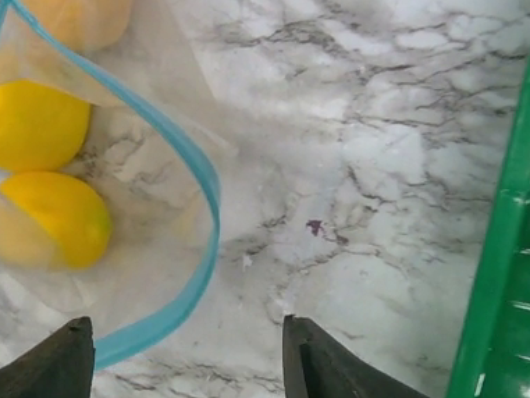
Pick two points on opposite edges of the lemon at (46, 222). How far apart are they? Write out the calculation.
True size ~ 5.5 cm
Edge pixels: (44, 264), (49, 173)
Size in the image = sqrt((49 - 44)**2 + (264 - 173)**2) = 91 px
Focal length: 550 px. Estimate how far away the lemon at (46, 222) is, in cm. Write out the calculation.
Depth = focal length * true size / size in the image = 550 * 5.5 / 91 = 33.2 cm
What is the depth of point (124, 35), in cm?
33.7
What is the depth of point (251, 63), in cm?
31.0
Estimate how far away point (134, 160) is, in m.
0.347
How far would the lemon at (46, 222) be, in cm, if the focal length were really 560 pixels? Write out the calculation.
Depth = focal length * true size / size in the image = 560 * 5.5 / 91 = 33.8 cm
